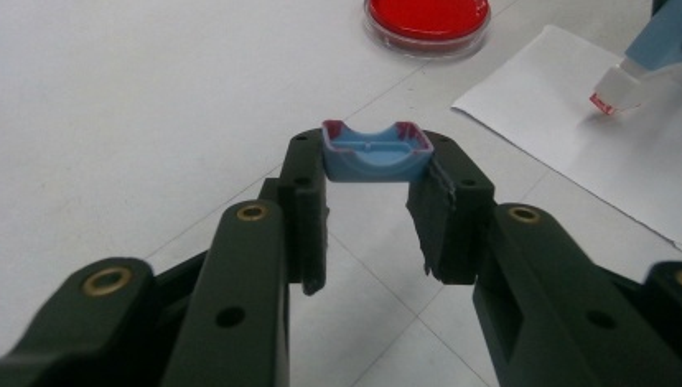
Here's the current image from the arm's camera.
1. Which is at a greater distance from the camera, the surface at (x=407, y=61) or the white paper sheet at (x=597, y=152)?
The surface at (x=407, y=61)
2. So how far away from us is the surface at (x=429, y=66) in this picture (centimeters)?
21.3 cm
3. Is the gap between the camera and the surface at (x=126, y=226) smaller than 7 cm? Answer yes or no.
No
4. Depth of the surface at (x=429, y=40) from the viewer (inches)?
8.2 in
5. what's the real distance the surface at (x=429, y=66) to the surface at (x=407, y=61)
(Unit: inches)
0.5 in
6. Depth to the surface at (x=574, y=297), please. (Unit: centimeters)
5.7 cm
